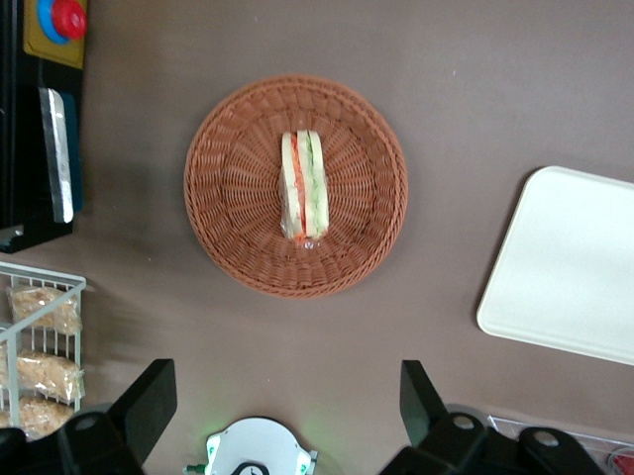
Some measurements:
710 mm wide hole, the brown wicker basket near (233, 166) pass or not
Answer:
yep
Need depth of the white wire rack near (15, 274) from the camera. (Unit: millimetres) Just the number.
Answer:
595
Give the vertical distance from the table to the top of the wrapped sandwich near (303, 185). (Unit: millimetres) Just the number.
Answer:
117
